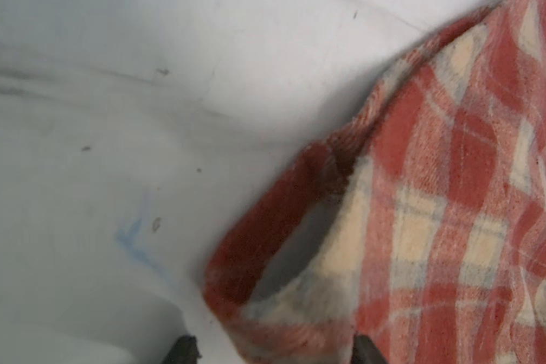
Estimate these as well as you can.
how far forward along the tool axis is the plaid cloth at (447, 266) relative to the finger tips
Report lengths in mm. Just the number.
86

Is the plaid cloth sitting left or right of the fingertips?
right

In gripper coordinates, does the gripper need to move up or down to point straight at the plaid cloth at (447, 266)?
down

